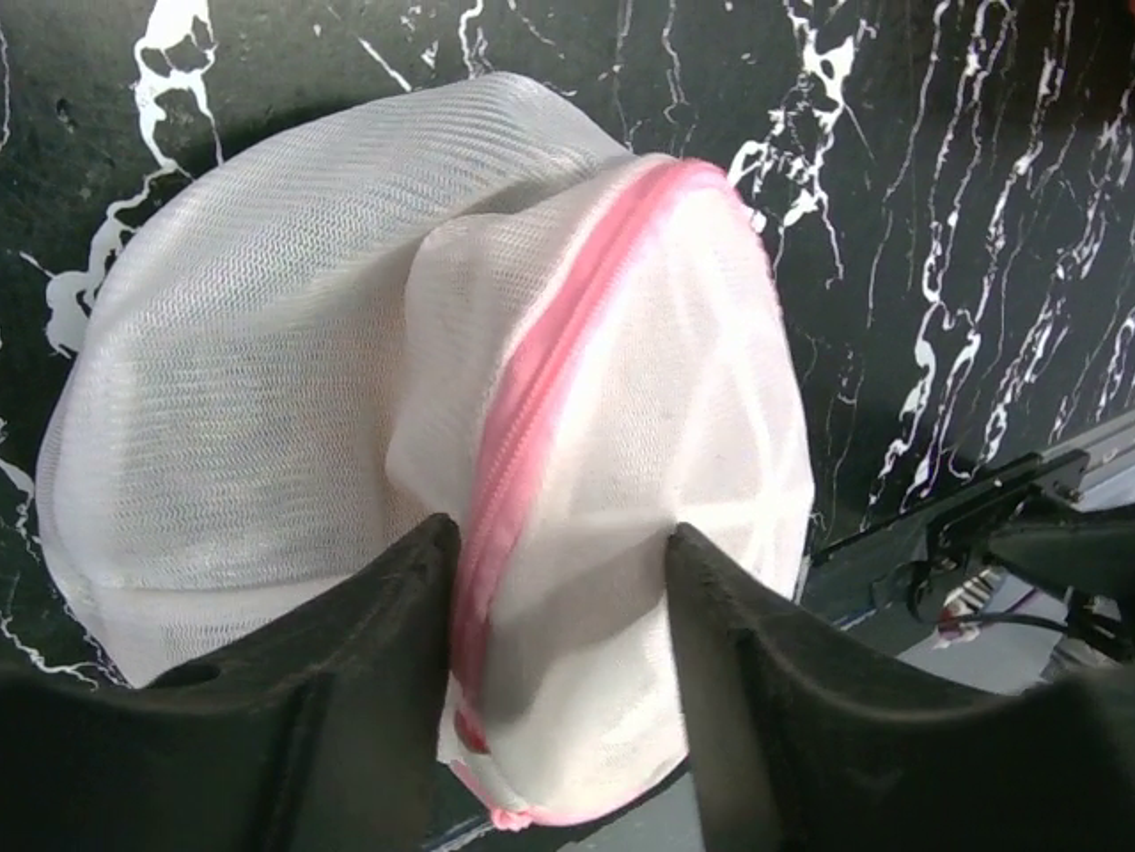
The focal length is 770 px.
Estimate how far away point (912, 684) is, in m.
0.069
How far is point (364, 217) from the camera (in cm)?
14.7
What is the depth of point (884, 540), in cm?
46.5
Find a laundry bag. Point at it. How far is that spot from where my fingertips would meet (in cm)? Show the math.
Where the fingertips would meet: at (559, 525), depth ≈ 14.9 cm
Laundry bag: at (437, 318), depth ≈ 13.7 cm
Ahead = object depth - fingertip depth = 13.7 - 14.9 = -1.2 cm
Right of the fingertips ≈ -2.2 cm
Down from the fingertips ≈ -3.8 cm
Distance = √(ahead² + right² + down²) = √((-1.2)² + (-2.2)² + (-3.8)²) = 4.6 cm
